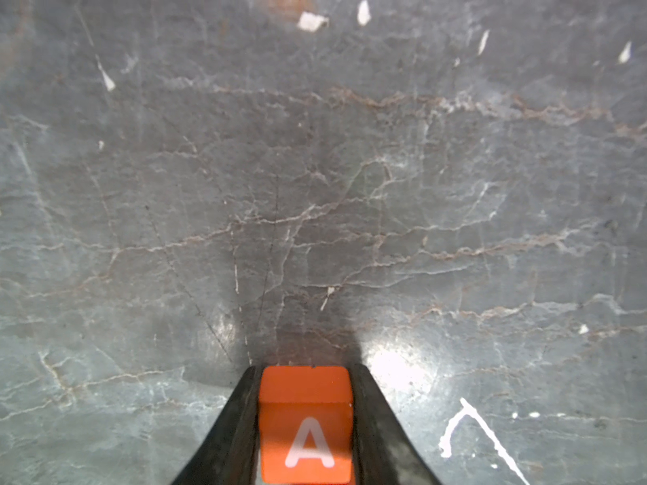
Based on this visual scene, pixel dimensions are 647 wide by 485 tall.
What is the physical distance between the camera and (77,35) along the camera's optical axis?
68 millimetres

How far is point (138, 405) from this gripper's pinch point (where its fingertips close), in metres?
0.063

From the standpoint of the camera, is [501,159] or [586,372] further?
[586,372]

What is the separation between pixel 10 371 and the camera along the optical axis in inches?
3.62

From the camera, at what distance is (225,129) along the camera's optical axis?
0.076 meters

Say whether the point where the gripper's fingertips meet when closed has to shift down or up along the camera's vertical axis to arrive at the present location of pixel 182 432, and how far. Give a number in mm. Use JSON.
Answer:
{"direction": "down", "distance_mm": 20}

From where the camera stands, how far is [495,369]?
10.1 cm

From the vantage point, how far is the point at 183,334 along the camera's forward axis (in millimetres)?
92

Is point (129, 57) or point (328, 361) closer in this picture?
point (129, 57)

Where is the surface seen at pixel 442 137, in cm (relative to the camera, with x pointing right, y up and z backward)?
(3.4, 2.9, -8.0)

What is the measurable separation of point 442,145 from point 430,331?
0.187 feet

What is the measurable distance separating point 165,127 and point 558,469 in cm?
18.2

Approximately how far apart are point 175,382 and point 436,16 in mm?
135

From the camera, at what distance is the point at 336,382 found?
0.087 m

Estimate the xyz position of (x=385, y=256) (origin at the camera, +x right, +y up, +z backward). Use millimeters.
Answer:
(20, -4, -88)

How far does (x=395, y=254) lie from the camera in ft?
0.290

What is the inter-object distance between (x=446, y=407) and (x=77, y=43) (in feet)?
0.522

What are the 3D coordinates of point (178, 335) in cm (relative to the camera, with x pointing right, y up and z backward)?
(-5.0, -3.0, -9.2)

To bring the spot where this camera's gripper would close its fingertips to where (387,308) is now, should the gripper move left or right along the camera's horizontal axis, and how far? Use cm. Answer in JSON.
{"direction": "right", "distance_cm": 2.7}

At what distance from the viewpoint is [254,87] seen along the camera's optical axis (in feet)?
0.242

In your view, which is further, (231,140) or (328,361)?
(328,361)

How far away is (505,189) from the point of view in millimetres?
85

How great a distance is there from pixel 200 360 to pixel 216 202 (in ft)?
0.174

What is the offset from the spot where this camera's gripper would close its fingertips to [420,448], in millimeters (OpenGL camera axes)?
(42, -27, -11)

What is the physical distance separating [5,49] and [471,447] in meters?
0.194
